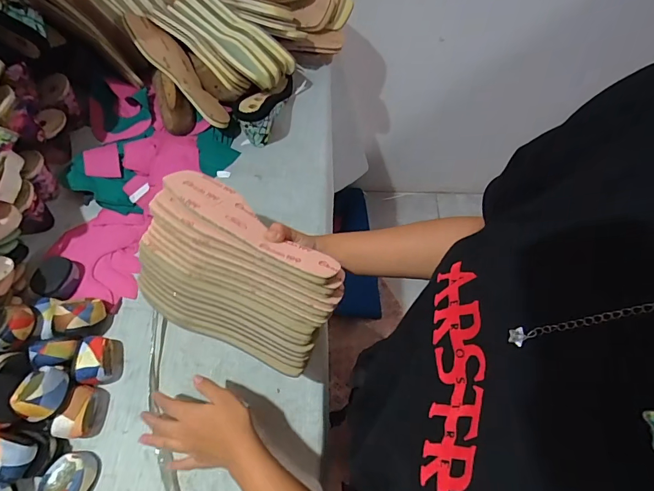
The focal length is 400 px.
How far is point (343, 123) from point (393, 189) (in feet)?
1.496

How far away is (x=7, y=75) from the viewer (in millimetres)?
589

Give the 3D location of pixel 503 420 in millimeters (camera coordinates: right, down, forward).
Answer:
(85, 84, 192)

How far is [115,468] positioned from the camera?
1.675 feet

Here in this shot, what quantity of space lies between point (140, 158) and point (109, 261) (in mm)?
192

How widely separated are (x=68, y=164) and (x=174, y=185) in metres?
0.366

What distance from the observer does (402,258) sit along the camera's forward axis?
1.558ft

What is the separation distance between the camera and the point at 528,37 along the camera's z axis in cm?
98.5

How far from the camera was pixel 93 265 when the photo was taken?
626 millimetres

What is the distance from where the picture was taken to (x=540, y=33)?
979 mm

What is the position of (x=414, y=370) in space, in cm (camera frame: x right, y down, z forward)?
(6.0, 8.6, 27.6)

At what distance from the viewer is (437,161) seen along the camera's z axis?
1.361 m

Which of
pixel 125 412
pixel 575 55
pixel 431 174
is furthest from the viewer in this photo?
pixel 431 174

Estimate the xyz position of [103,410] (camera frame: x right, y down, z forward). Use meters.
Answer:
(-0.303, 0.224, 0.541)

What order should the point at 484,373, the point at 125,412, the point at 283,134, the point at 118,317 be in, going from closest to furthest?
1. the point at 484,373
2. the point at 125,412
3. the point at 118,317
4. the point at 283,134

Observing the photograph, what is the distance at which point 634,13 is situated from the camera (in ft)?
3.086

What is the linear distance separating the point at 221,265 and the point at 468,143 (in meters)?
1.093

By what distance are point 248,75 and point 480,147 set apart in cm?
89.7

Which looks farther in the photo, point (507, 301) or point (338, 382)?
point (338, 382)

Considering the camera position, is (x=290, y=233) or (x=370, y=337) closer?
(x=290, y=233)

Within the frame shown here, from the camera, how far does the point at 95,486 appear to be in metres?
0.502

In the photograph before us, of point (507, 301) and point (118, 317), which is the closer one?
point (507, 301)
